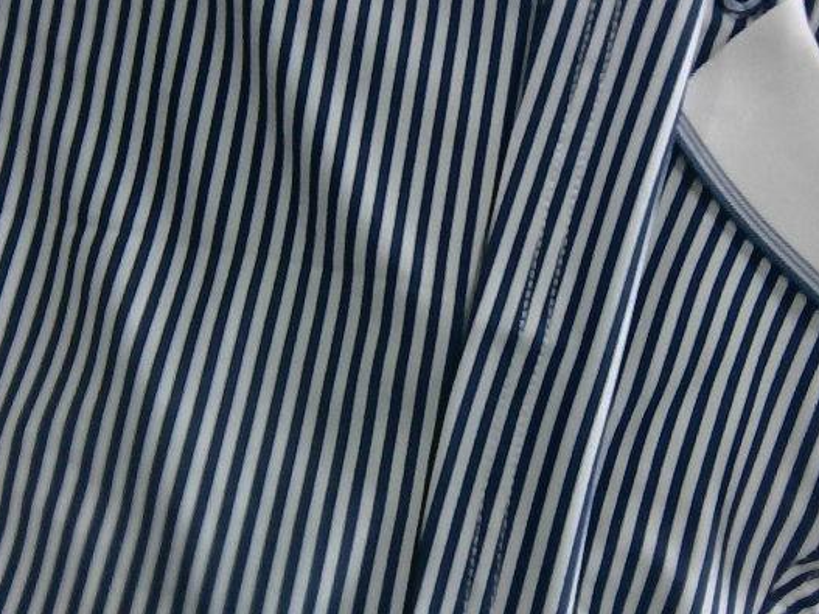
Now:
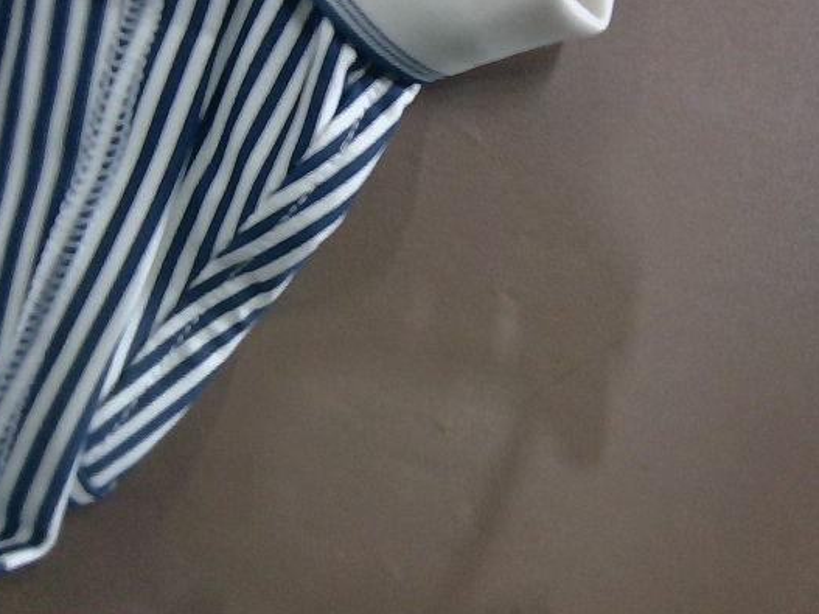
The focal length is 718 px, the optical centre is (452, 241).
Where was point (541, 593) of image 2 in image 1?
out of view
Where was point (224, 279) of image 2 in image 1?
[803, 582]
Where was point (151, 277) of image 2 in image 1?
[745, 585]
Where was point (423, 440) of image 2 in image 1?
out of view
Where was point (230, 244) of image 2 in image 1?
[814, 555]
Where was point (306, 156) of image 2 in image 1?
out of view
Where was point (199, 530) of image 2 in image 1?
out of view
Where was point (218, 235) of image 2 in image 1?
[801, 547]
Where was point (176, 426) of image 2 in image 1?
out of view
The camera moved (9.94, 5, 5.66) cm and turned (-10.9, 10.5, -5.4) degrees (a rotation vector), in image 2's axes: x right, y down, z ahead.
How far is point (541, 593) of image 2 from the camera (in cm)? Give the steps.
Match in image 1: out of view, so can't triangulate
Depth by eye ≈ 19.2 cm
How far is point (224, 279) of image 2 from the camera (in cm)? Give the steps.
Match in image 1: (803, 582)
Lens distortion: small
Corrected for the turn = (803, 582) rotated by (10.9, -10.5, 5.4) degrees = (612, 433)
Shift in x = 612 − 224 = 388 px
Pixels from centre = 612 − 452 = 160 px
Depth = (focal length × move right − pixels from centre × move ahead) / shift = (718 × 9.94 − 160 × 5.66) / 388 = (7136.92 − 905.6) / 388 = 6231.32 / 388 = 16.1 cm
